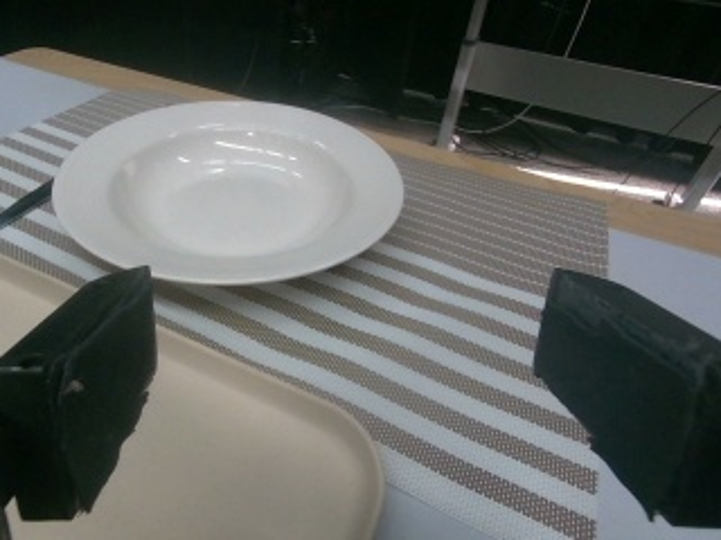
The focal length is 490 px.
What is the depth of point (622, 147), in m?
1.85
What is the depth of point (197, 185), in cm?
34.5
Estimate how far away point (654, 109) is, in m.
1.36
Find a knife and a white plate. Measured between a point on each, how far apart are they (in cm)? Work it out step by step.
Knife: at (32, 199), depth ≈ 33.1 cm
White plate: at (233, 194), depth ≈ 33.8 cm
Gap across the image ≈ 13.6 cm
Depth gap = 33.8 - 33.1 = 0.7 cm
Straight-line distance = √(gap across the image² + depth gap²) = √(13.6² + 0.7²) = 13.6 cm
